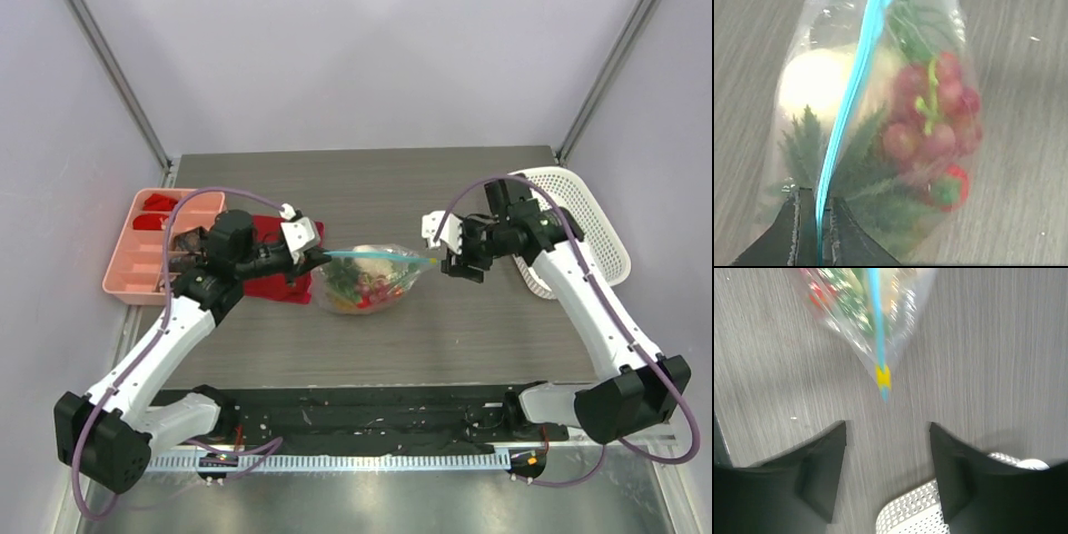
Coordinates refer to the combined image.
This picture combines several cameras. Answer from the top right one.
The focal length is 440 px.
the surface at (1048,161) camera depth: 404 mm
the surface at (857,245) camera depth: 97 mm
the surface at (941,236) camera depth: 377 mm
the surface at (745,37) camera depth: 474 mm
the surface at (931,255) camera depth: 370 mm
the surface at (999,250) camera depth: 372 mm
